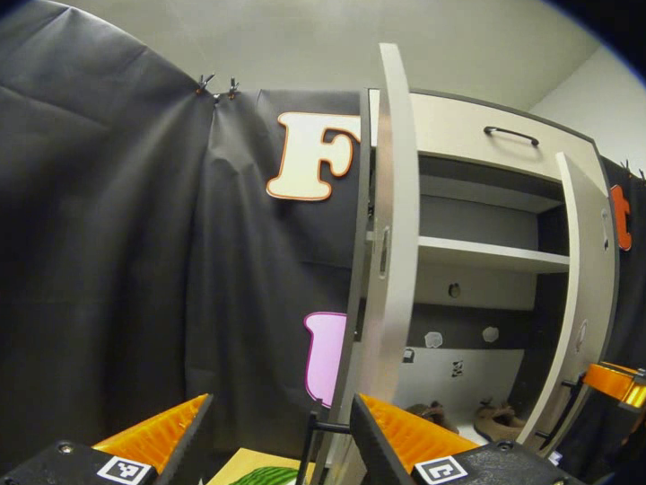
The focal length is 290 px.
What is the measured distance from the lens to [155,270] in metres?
0.528

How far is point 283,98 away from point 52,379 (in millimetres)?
955

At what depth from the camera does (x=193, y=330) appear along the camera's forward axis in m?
0.599

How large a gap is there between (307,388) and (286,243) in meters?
0.419

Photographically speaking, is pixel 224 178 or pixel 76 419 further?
pixel 224 178

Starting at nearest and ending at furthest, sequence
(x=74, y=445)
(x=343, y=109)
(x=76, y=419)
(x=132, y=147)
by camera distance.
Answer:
(x=74, y=445)
(x=76, y=419)
(x=132, y=147)
(x=343, y=109)

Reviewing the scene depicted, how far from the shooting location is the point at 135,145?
0.476 meters

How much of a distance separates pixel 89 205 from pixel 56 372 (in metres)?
0.335

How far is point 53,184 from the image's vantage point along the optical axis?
0.300 meters

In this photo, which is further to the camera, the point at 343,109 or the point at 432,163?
the point at 343,109

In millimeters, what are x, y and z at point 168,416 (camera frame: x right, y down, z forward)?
(-68, 89, 93)

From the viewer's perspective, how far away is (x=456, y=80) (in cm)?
103.2

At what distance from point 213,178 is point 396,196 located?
637 mm

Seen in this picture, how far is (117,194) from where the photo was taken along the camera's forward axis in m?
0.437

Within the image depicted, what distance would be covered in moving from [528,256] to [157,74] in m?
0.889

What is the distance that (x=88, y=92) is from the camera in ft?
1.090

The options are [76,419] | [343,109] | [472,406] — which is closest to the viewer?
[76,419]

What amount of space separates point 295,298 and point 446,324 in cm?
37.2

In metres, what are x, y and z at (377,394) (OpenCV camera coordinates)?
(0.033, 0.092, 0.134)

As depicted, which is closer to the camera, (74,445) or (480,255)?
(74,445)

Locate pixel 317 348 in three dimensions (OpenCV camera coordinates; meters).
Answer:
(-0.009, 0.287, 0.648)

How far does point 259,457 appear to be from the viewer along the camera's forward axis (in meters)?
0.589

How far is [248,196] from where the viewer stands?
69.8 centimetres
